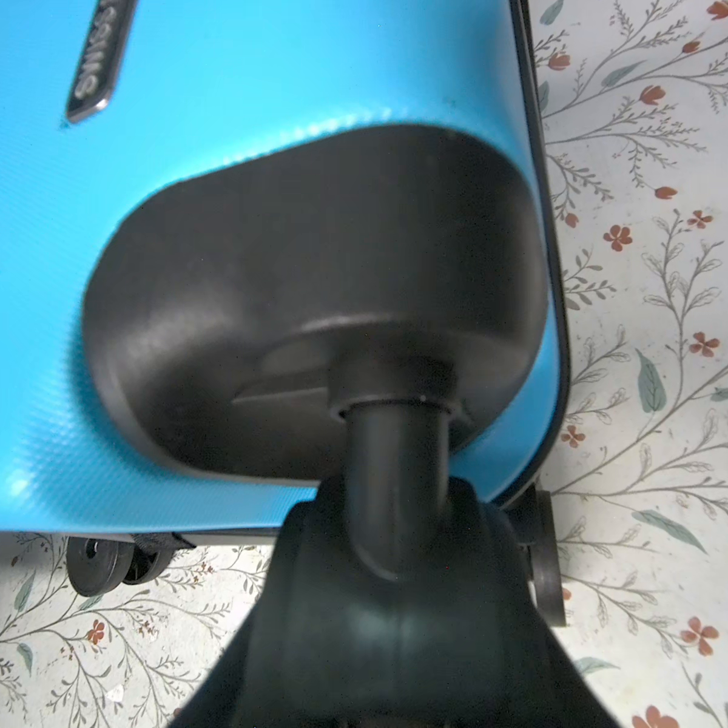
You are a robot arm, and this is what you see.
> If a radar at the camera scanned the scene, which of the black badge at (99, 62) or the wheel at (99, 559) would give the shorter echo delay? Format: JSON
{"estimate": "the black badge"}
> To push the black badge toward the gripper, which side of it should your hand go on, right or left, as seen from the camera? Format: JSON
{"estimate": "left"}
